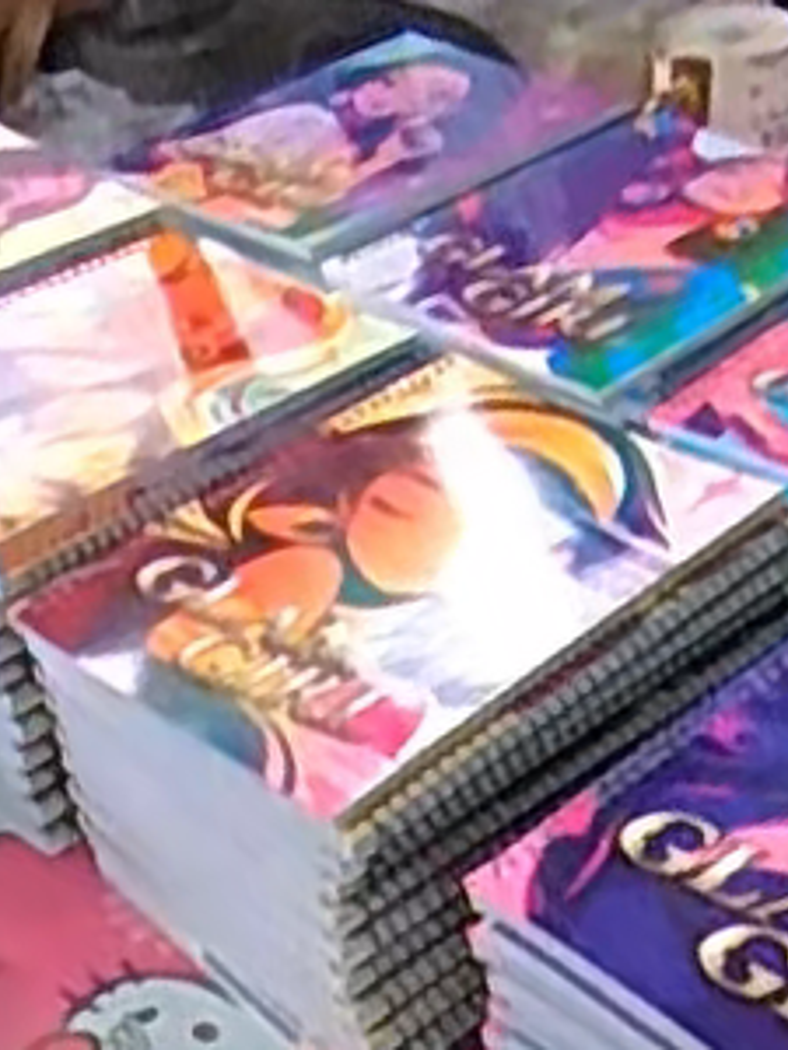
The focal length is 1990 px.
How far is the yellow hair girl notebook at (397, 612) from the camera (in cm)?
62.7
